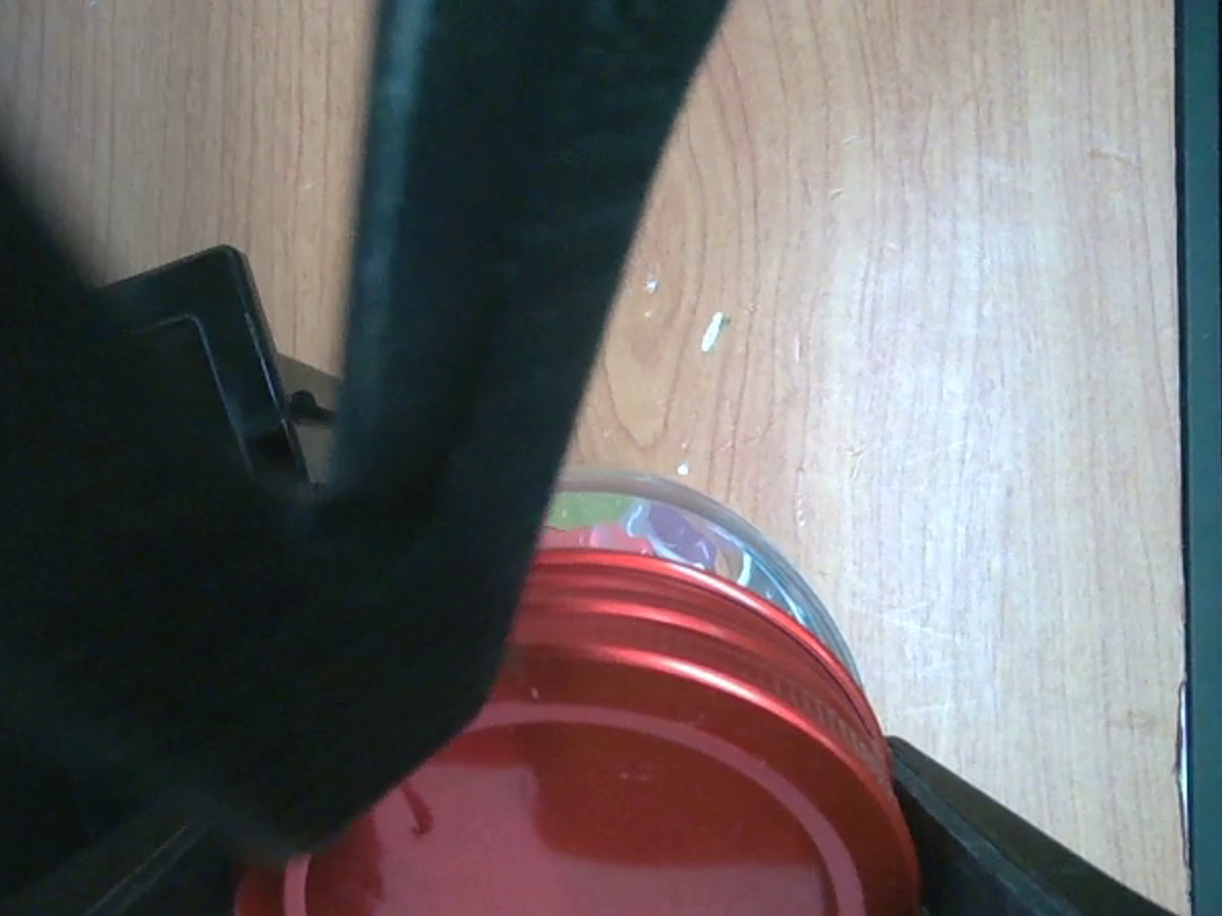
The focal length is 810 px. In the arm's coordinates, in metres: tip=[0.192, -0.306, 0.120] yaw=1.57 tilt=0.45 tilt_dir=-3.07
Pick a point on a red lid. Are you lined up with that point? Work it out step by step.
Red lid: pixel (623, 822)
Where the gripper would land: (579, 786)
Offset right in the picture ≈ 0.004 m
Offset up in the picture ≈ 0.005 m, ignoring height (the point only appears below the landing spot because of the viewpoint)
Picture right, in the arm's axes = (cos(yaw), sin(yaw)) = (cos(1.57), sin(1.57)) = (0.001, 1.000)
Picture up, in the arm's axes = (-sin(yaw), cos(yaw)) = (-1.000, 0.001)
Move = offset right * picture right + offset up * picture up = 0.004 * (0.001, 1.000) + 0.005 * (-1.000, 0.001) = (-0.005, 0.004) m
Goal = tip + move = (0.192, -0.306) + (-0.005, 0.004) = (0.187, -0.302) m
Length of the move = sqrt((-0.005)^2 + 0.004^2) = 0.006 m
Lined up (within 0.02 m)? 0.006 < 0.02, so yes
